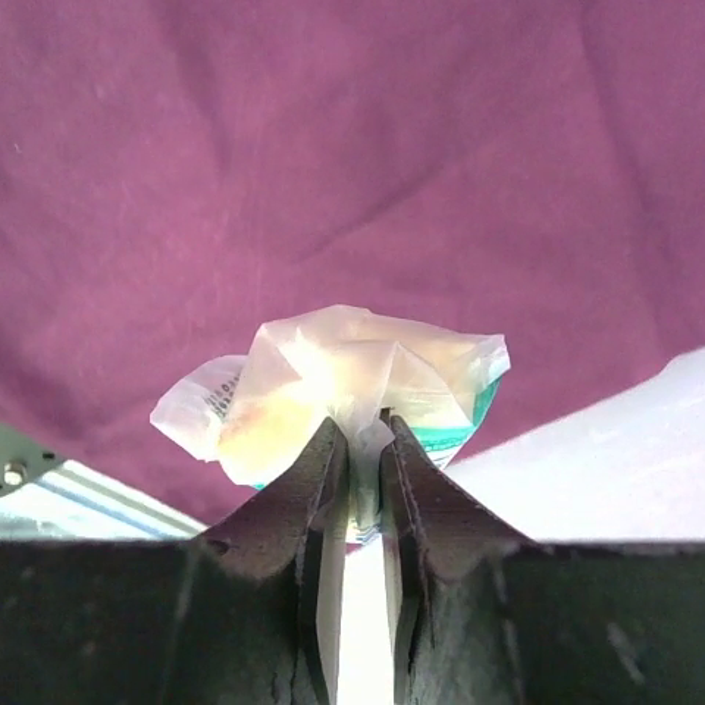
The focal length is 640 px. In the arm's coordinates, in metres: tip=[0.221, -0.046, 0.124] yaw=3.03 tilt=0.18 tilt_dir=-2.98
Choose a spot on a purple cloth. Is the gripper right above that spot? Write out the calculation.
Purple cloth: pixel (77, 182)
Going straight down, the gripper lands at: (308, 158)
Offset right in the image ≈ -0.081 m
Offset up in the image ≈ -0.001 m
Image right, in the arm's axes = (cos(yaw), sin(yaw)) = (cos(3.03), sin(3.03)) = (-0.994, 0.111)
Image up, in the arm's axes = (-sin(yaw), cos(yaw)) = (-0.111, -0.994)
Move = offset right × image right + offset up × image up = -0.081 × (-0.994, 0.111) + (-0.001) × (-0.111, -0.994) = (0.081, -0.008) m
Target = tip + move = (0.221, -0.046) + (0.081, -0.008) = (0.302, -0.054) m
Distance to move = √(0.081² + (-0.008)²) = 0.081 m
Lined up (within 0.02 m)? 0.081 ≥ 0.02, so no
